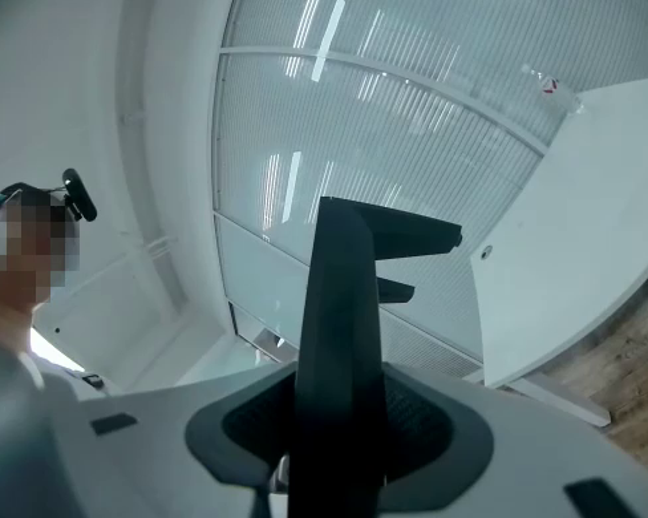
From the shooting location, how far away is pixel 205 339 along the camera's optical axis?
7.684 feet

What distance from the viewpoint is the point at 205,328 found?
2447 millimetres

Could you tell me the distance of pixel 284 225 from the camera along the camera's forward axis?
120.7 centimetres

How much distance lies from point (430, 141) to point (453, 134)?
0.092 m

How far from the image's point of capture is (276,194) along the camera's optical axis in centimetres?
113.2

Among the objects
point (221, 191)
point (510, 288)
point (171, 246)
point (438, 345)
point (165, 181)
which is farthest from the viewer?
point (171, 246)

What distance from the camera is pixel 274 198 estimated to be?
1.155 m

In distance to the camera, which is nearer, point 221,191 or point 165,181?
point 221,191

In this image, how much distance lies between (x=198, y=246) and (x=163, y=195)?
0.661 meters

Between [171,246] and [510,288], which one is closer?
[510,288]

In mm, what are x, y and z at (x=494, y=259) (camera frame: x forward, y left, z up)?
(570, -602, 4)

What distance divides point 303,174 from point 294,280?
2.376ft

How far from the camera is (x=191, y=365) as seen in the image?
2059 mm

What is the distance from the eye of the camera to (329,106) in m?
0.779

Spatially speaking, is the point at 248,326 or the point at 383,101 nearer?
the point at 383,101

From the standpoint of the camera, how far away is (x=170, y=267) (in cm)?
231.9

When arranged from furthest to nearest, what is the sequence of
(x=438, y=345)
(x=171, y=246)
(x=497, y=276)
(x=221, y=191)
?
(x=171, y=246), (x=221, y=191), (x=438, y=345), (x=497, y=276)

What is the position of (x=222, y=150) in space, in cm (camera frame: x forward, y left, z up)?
(116.5, 66.1, 69.5)

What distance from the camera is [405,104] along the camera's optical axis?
2.110ft

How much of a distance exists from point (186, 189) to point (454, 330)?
2245 mm

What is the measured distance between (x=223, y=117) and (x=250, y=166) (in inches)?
14.60

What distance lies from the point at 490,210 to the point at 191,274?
2768 mm

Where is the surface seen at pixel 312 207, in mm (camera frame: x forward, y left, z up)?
(1067, 62, 274)
